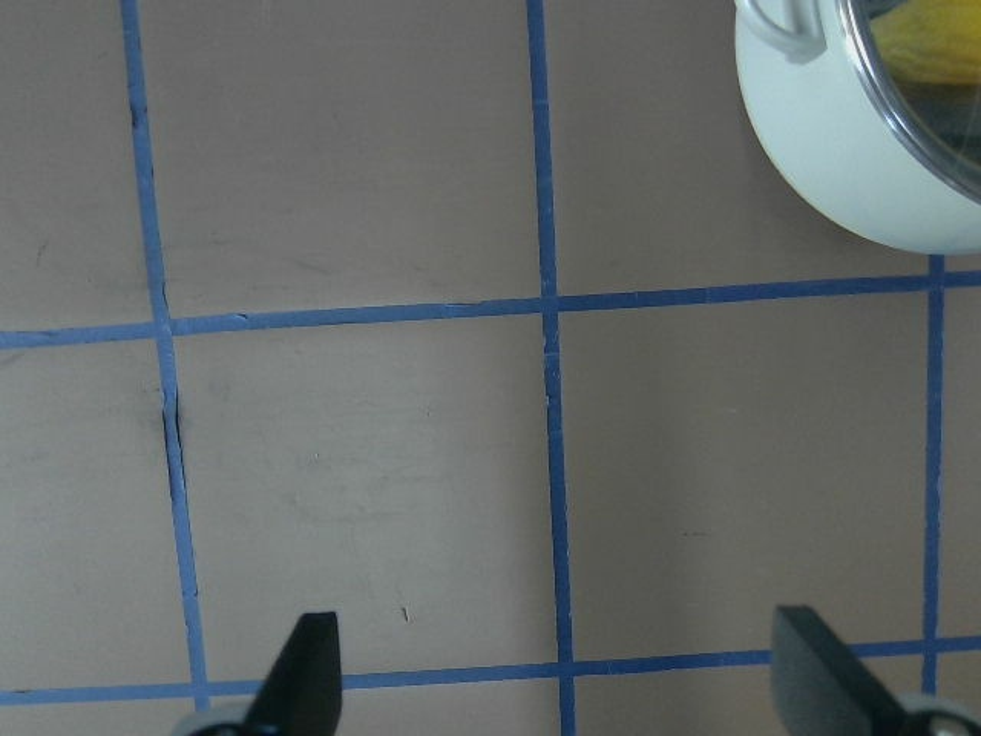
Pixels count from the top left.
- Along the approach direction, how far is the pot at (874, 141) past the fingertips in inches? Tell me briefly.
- 6.5 inches.
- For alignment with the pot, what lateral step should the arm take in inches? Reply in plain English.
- 6.1 inches to the right to line up with the pot.
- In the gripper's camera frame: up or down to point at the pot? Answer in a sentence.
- I'd say up.
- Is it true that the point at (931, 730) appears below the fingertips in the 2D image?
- Yes.
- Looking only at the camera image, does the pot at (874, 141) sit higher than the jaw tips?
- Yes.
